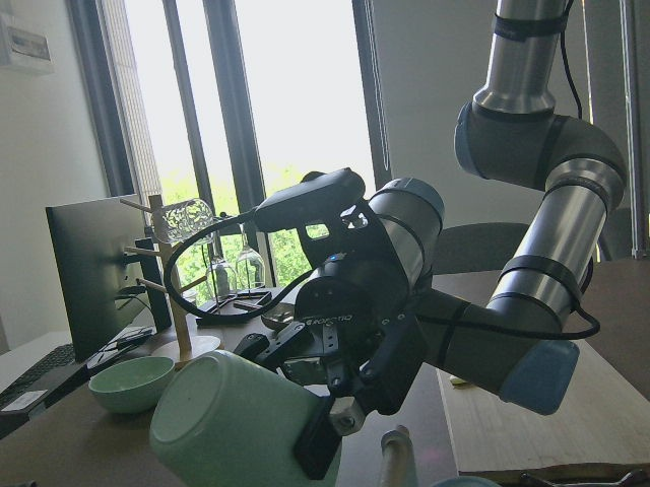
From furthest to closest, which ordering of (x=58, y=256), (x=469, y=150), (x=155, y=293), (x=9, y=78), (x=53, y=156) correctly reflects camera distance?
1. (x=53, y=156)
2. (x=9, y=78)
3. (x=155, y=293)
4. (x=58, y=256)
5. (x=469, y=150)

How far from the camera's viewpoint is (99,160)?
299.3cm

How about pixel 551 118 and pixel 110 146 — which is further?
pixel 110 146

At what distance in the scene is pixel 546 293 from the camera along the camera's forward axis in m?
0.447

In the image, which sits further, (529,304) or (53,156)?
(53,156)

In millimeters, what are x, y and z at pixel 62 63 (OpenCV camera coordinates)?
(-1525, -1062, 2729)

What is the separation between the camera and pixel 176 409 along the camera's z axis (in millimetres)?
228

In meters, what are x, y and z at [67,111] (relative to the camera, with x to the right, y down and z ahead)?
(-1.499, -0.787, 2.740)

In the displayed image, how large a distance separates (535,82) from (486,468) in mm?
467

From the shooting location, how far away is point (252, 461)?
0.221m

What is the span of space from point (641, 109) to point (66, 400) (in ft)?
4.769

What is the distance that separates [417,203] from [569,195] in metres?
0.230

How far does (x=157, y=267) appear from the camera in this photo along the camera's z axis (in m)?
1.140

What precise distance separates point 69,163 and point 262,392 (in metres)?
2.924

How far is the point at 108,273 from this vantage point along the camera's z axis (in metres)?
1.105

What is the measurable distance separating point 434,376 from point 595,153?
0.393 m

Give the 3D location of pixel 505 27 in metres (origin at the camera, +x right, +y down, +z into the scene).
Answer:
(0.222, -0.270, 0.582)

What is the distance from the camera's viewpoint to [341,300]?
321 mm

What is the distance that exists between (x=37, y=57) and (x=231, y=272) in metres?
2.068

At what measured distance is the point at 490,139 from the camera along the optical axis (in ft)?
2.150

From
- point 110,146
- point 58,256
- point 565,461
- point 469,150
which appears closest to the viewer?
point 565,461

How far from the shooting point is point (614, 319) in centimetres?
86.2

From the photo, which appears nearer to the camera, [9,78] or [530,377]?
[530,377]
